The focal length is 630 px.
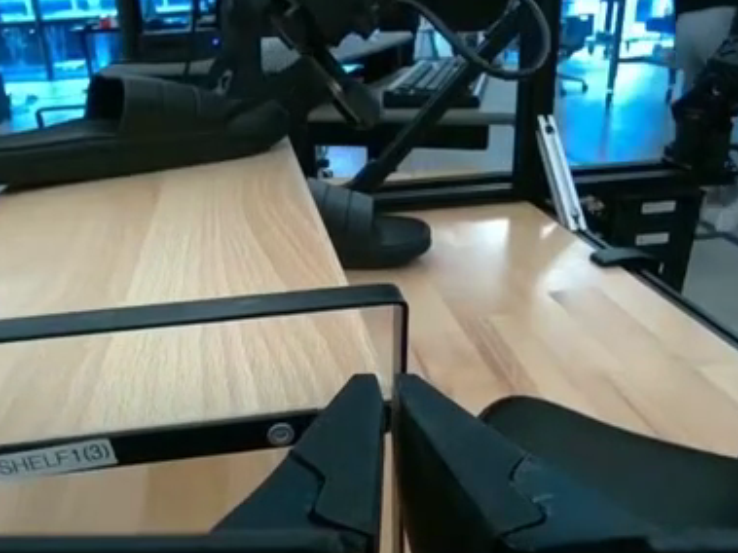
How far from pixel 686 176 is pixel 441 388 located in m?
0.563

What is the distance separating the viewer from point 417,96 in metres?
1.017

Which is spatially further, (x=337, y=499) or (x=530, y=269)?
(x=530, y=269)

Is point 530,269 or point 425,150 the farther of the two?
point 425,150

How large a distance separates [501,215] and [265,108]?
1.269 feet

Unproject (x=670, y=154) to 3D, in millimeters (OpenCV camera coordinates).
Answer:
(399, -162, 867)

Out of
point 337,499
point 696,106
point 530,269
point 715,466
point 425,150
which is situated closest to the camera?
point 337,499

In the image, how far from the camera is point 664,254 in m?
0.855

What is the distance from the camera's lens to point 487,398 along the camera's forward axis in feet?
1.399

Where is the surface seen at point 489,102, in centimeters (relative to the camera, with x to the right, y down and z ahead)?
(18.8, -27.4, 101.2)

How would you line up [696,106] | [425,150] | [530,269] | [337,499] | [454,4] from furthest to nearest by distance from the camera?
[425,150] > [696,106] > [530,269] > [454,4] > [337,499]

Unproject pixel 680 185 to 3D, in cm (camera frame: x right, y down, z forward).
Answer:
(39.4, -11.5, 83.0)

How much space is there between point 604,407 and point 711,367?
0.100m

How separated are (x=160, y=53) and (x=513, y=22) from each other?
2.305 ft

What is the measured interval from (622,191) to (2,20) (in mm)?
4497

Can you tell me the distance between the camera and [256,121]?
0.452 m

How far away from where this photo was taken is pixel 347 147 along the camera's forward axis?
1.095m

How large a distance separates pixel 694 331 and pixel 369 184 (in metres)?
0.396

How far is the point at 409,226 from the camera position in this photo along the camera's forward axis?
663mm

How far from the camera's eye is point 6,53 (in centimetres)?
408.2

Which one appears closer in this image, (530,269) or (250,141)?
(250,141)

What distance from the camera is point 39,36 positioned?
4.085 meters

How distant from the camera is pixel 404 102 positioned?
1042 mm
